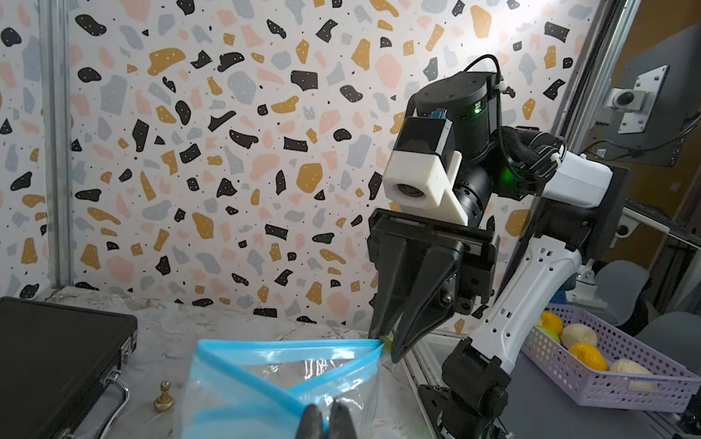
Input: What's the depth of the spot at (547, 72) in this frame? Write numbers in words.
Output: Seventy-four centimetres.
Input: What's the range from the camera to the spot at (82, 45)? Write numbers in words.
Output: Sixty centimetres.
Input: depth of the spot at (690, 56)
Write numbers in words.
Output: Sixty-one centimetres.
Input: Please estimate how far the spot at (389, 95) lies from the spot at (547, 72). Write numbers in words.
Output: Thirty-three centimetres.
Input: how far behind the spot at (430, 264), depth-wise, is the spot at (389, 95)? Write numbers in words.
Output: Forty-eight centimetres.
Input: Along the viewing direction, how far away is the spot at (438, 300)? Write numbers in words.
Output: Twenty-seven centimetres.
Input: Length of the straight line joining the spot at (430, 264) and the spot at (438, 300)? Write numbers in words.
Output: Four centimetres.
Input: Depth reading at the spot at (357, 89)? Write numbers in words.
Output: Seventy-one centimetres.
